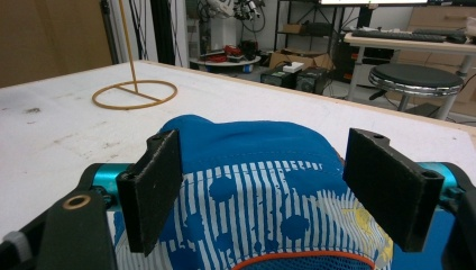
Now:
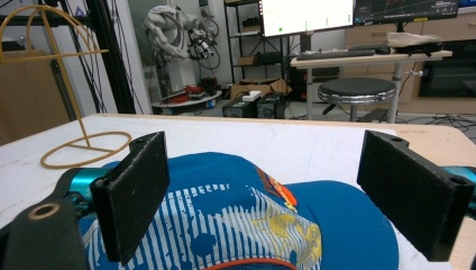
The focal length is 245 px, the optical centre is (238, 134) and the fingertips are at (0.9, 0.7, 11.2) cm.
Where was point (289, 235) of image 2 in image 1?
[372, 232]
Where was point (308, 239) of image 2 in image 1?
[385, 238]
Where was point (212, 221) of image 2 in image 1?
[307, 203]
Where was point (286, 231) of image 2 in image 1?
[369, 226]
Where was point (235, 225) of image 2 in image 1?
[329, 212]
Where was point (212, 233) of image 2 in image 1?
[306, 216]
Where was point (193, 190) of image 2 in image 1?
[285, 164]
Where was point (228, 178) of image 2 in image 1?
[319, 157]
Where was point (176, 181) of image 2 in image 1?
[266, 151]
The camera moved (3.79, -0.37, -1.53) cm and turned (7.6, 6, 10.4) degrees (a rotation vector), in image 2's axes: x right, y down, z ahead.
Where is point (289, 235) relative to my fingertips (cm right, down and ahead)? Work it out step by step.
In image 1: (372, 232)
Lens distortion: small
With the camera's turn undone = (372, 232) rotated by (-7.6, -6, -10.4) degrees = (365, 241)
Shift in x = 365 − 289 = 76 px
Pixels from centre = 365 − 238 = 127 px
Depth = (focal length × move right − pixels from centre × move ahead) / shift = (245 × 3.79 − 127 × (-1.53)) / 76 = (928.55 − (-194.31)) / 76 = 1122.86 / 76 = 14.8 cm
Right of the camera = (x − centre x) × depth / focal length = (289 − 238) × 14.8 / 245 = 3.1 cm
Down from the camera = (y − centre y) × depth / focal length = (235 − 134) × 14.8 / 245 = 6.1 cm
Offset = (right, down, depth) − fingertips = (3.1, 6.1, 14.8) − (0.9, 0.7, 11.2) = (2.2, 5.4, 3.6) cm
Between the fingers? no
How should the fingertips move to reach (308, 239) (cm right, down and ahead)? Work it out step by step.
In image 1: (385, 238)
Lens distortion: small
With the camera's turn undone = (385, 238) rotated by (-7.6, -6, -10.4) degrees = (378, 244)
Shift in x = 378 − 308 = 70 px
Pixels from centre = 378 − 238 = 140 px
Depth = (focal length × move right − pixels from centre × move ahead) / shift = (245 × 3.79 − 140 × (-1.53)) / 70 = (928.55 − (-214.2)) / 70 = 1142.75 / 70 = 16.3 cm
Right of the camera = (x − centre x) × depth / focal length = (308 − 238) × 16.3 / 245 = 4.7 cm
Down from the camera = (y − centre y) × depth / focal length = (239 − 134) × 16.3 / 245 = 7.0 cm
Offset = (right, down, depth) − fingertips = (4.7, 7.0, 16.3) − (0.9, 0.7, 11.2) = (3.8, 6.3, 5.1) cm
Between the fingers? no
